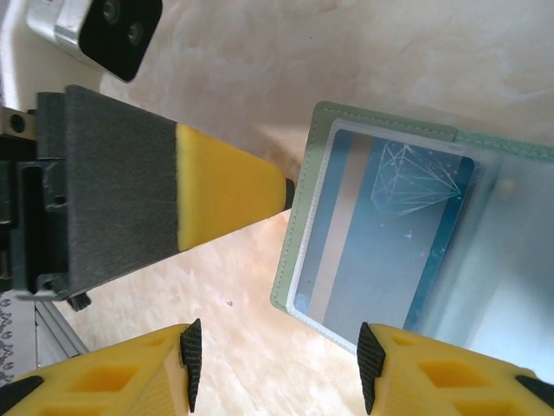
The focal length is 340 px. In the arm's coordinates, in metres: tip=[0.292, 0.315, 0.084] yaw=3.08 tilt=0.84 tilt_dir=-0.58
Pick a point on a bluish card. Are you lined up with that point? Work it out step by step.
Bluish card: pixel (389, 217)
Spot straight below the gripper: (382, 291)
Offset right in the image: about 0.003 m
Offset up in the image: about 0.030 m
Image right, in the arm's axes = (cos(yaw), sin(yaw)) = (cos(3.08), sin(3.08)) = (-0.998, 0.062)
Image up, in the arm's axes = (-sin(yaw), cos(yaw)) = (-0.062, -0.998)
Move = offset right * image right + offset up * image up = 0.003 * (-0.998, 0.062) + 0.030 * (-0.062, -0.998) = (-0.005, -0.030) m
Goal = tip + move = (0.292, 0.315) + (-0.005, -0.030) = (0.287, 0.285) m
Distance to move = sqrt((-0.005)^2 + (-0.030)^2) = 0.030 m
Lined up (within 0.02 m)? 0.030 >= 0.02, so no
